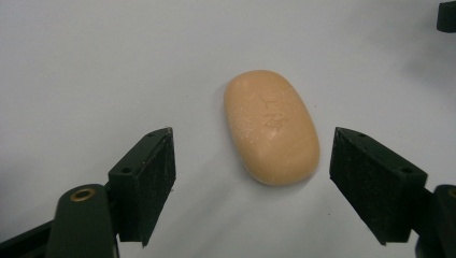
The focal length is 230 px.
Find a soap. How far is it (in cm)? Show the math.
Position in the image: (270, 126)
Edges: (233, 142), (308, 112)
Size in the image = √((308 − 233)² + (142 − 112)²) = 81 px
True size ≈ 5.6 cm
Depth = focal length × true size ÷ size in the image = 230 × 5.6 ÷ 81 = 15.9 cm
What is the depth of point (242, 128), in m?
0.157
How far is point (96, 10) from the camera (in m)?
0.246
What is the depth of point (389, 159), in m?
0.072
